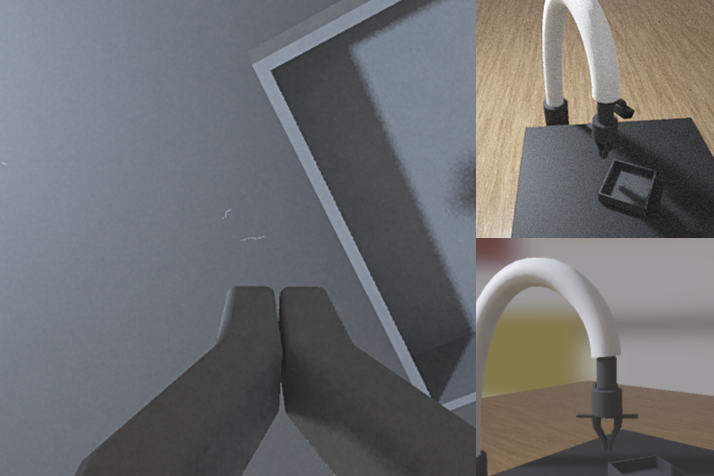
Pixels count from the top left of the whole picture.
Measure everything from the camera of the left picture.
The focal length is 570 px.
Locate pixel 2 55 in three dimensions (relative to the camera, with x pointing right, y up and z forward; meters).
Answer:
(-0.071, 0.055, 0.166)

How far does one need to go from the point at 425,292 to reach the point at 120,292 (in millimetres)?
106

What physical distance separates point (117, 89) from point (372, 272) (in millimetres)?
103

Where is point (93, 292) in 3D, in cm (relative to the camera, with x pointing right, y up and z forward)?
(-5.1, -1.9, 20.0)

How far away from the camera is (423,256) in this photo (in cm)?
19.3

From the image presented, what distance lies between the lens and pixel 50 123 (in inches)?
6.88

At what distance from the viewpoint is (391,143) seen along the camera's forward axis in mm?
176

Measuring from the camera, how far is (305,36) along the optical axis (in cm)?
13.8

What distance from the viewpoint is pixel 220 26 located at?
16.4 cm

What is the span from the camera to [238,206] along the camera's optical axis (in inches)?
7.38

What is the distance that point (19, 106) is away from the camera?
6.78 inches

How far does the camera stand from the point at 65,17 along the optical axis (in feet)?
0.530
